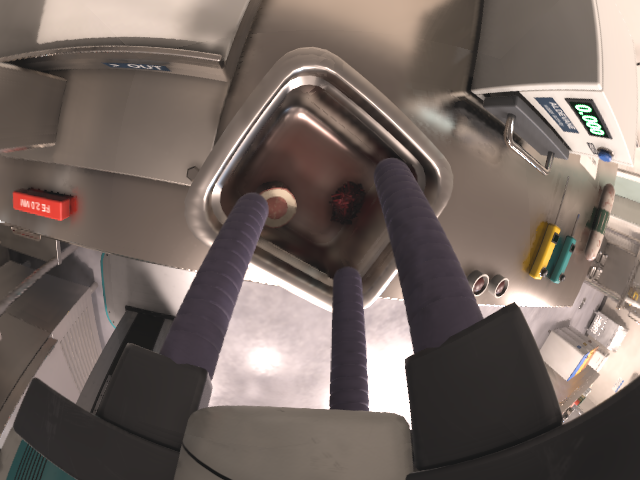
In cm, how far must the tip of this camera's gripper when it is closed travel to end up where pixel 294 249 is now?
10.9

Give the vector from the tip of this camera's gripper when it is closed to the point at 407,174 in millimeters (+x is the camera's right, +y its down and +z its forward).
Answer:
(29, -14, -43)

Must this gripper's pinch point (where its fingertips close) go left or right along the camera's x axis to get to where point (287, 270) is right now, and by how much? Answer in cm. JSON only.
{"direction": "left", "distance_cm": 3.0}

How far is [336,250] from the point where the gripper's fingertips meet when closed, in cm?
15.0

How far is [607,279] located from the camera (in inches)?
76.66

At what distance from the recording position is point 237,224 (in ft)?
0.343

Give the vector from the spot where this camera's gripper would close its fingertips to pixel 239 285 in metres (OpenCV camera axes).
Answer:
(-0.033, 0.028, -0.051)

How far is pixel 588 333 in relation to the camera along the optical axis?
123.55 inches

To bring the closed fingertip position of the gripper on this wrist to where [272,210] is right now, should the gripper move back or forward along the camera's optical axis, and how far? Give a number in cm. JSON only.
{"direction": "forward", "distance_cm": 9.4}

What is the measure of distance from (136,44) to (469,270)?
1.651ft

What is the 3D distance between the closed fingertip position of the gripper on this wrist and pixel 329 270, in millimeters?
120

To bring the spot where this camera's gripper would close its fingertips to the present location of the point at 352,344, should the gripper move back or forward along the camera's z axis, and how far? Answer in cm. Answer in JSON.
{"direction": "back", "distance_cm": 2.7}

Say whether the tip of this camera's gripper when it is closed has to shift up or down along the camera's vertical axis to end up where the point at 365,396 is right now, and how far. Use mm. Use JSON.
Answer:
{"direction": "down", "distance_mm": 76}

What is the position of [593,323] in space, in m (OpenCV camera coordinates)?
(5.388, 1.645, 3.087)

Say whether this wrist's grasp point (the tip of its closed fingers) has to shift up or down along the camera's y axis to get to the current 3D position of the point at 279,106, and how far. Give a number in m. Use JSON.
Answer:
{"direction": "up", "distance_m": 0.097}

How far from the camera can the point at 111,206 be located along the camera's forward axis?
0.233m

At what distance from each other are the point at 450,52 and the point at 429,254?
34.6 cm

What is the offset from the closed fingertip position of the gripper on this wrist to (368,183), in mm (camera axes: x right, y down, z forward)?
(49, -51, 150)

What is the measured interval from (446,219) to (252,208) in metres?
0.302

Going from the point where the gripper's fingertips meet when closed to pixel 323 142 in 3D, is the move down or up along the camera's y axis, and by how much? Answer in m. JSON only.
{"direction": "up", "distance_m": 0.090}
